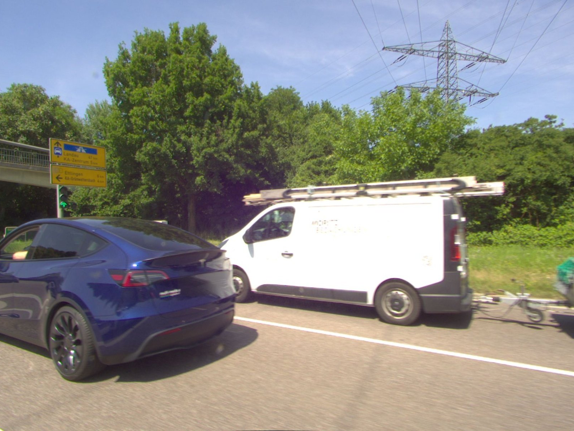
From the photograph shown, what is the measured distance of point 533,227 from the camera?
15.3 m

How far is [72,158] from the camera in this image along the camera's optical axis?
18.7 meters

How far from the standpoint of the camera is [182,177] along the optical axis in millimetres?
25767

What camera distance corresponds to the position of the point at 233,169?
852 inches

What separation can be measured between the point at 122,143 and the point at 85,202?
20.7 ft

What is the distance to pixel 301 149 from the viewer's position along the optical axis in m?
27.8

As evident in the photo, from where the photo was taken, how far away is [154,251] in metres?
3.44

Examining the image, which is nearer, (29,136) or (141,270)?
(141,270)

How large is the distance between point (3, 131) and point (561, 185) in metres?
37.2

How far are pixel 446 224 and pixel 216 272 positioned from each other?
329cm

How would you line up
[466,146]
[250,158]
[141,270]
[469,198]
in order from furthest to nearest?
[250,158] > [466,146] > [469,198] > [141,270]

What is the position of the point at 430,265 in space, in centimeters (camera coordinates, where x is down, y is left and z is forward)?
(70, -205, 514)

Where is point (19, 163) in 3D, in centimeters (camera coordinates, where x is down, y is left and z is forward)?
(-372, 2002, 2562)

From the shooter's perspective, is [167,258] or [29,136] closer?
[167,258]

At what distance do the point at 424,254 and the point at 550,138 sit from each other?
14.7 meters

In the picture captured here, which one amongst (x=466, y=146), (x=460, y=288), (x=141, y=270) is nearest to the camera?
(x=141, y=270)

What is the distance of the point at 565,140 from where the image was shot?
14.4 m

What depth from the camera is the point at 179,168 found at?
72.4 ft

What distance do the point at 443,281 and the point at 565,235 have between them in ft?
41.5

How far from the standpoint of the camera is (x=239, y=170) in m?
21.0

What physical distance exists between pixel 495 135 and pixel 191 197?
18.8 meters

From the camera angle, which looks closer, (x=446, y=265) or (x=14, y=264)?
(x=14, y=264)

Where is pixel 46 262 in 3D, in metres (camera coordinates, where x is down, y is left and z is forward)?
(0.49, 2.66, 3.77)
